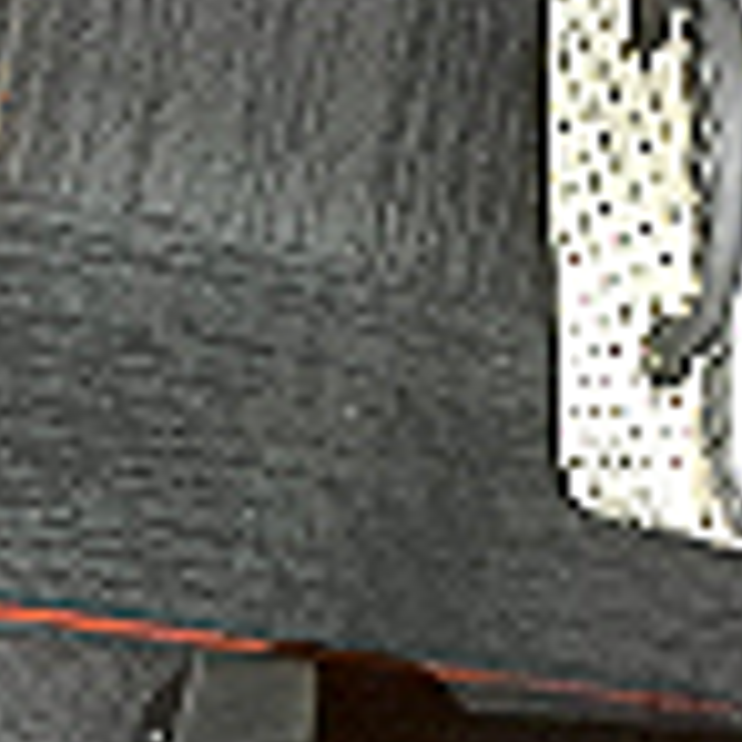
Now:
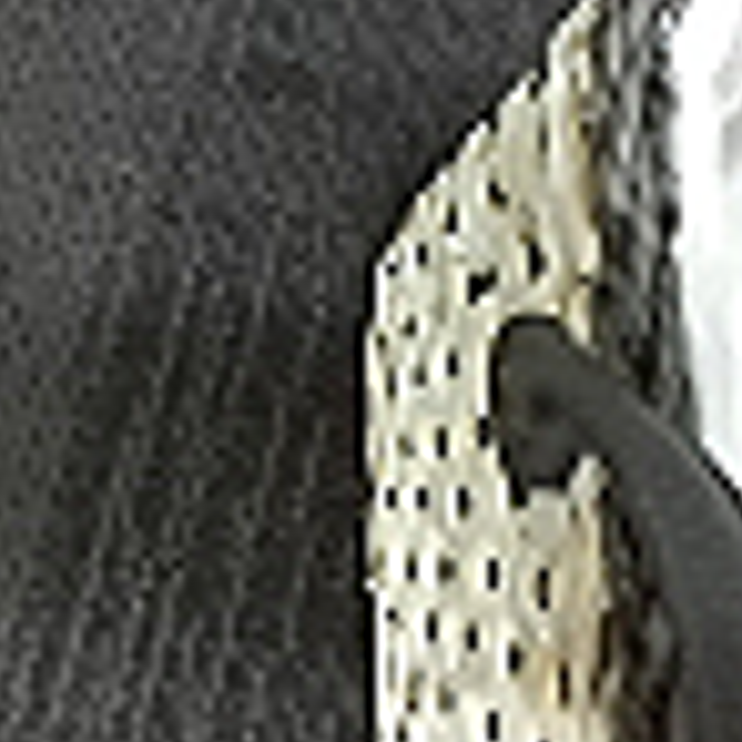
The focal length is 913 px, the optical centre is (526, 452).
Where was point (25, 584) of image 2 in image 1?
[368, 179]
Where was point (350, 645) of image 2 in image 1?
[539, 227]
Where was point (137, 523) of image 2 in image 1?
[422, 149]
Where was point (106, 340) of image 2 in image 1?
[402, 45]
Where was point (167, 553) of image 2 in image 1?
[439, 167]
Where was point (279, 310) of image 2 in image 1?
[494, 29]
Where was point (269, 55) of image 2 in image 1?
out of view
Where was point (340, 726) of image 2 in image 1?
[535, 272]
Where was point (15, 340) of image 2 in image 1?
[355, 44]
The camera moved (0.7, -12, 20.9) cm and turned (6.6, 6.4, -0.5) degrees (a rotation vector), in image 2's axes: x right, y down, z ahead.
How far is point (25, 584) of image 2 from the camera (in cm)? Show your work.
Match in image 1: (368, 179)
Lens distortion: small
Corrected for the turn = (368, 179) rotated by (-6.6, -6.4, 0.5) degrees = (268, 283)
Shift in y = 283 - 584 = -301 px
Pixels from centre = 283 - 452 = -169 px
Depth = (focal length * move down - pixels from centre * move ahead) / shift = (913 * (-12) - (-169) * 20.9) / (-301) = (-10956 - (-3532.1)) / (-301) = -7423.9 / (-301) = 24.7 cm
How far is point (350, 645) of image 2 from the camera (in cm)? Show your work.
Match in image 1: (539, 227)
Lens distortion: small
Corrected for the turn = (539, 227) rotated by (-6.6, -6.4, 0.5) degrees = (439, 335)
Shift in y = 335 - 645 = -310 px
Pixels from centre = 335 - 452 = -117 px
Depth = (focal length * move down - pixels from centre * move ahead) / shift = (913 * (-12) - (-117) * 20.9) / (-310) = (-10956 - (-2445.3)) / (-310) = -8510.7 / (-310) = 27.5 cm
